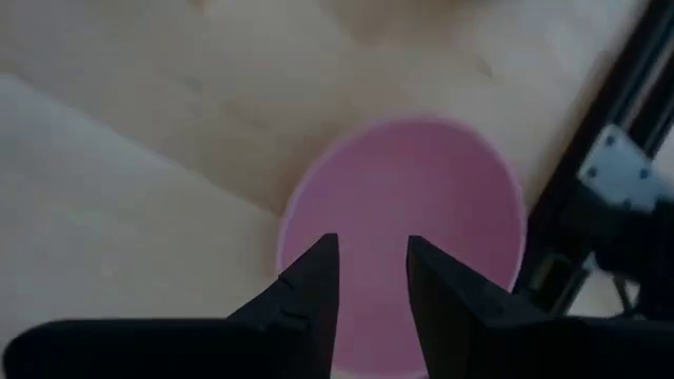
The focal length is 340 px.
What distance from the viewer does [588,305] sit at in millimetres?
327

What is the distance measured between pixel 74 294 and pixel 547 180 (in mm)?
363

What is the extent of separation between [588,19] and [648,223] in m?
0.173

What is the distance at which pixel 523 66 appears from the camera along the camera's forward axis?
10.67 inches

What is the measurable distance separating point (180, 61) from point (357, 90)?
11.2 centimetres

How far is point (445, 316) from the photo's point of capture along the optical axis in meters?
0.075

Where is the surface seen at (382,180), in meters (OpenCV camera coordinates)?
(0.030, -0.008, 0.240)

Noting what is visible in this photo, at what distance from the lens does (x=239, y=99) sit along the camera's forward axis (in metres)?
0.215

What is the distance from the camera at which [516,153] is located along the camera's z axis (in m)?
0.283

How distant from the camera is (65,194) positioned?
198mm

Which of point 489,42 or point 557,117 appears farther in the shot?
point 557,117

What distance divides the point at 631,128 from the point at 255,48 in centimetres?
32.6

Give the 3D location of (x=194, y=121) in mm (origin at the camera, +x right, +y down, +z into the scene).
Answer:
(-89, -43, 210)

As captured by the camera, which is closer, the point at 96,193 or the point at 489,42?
the point at 96,193

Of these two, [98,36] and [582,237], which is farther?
[582,237]

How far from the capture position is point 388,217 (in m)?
0.247

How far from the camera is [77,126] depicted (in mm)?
193

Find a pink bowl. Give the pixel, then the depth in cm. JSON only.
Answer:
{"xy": [405, 200], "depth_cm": 24.3}
